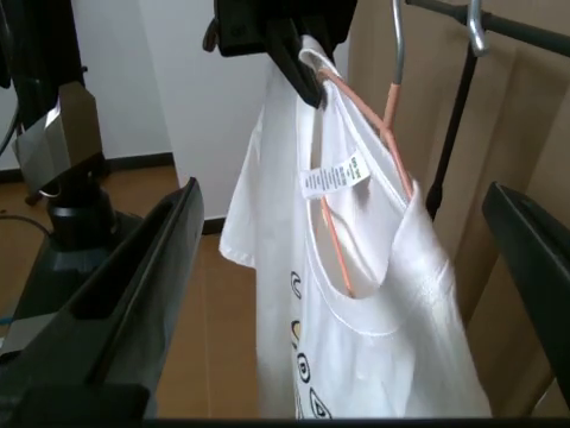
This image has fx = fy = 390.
- closer to camera (point [565, 128] vs point [531, 152]): point [565, 128]
- depth at point [232, 327] (centimetres): 155.6
- depth order point [63, 121] vs point [468, 165] - farther: point [468, 165]
- farther from lens, point [206, 174] or point [518, 318]: point [206, 174]
